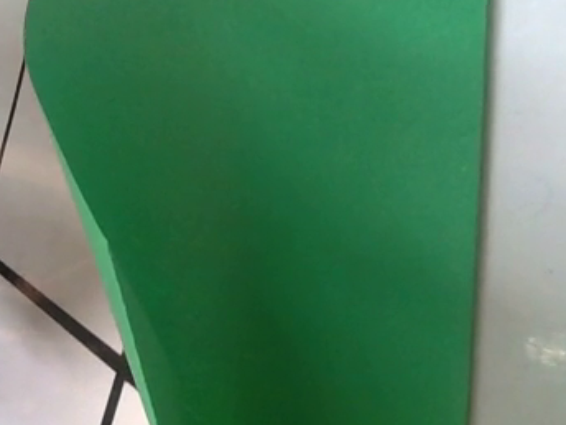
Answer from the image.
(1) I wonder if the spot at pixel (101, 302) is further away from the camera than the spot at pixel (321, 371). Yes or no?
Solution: Yes.
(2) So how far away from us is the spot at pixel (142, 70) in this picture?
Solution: 12.8 cm.
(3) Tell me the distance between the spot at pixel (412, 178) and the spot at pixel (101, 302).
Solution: 8.3 cm.
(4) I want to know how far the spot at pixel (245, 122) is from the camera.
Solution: 11.3 cm.
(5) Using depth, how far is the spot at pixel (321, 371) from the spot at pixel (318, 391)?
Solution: 0.3 cm.
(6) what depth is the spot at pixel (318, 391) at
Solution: 9.3 cm.
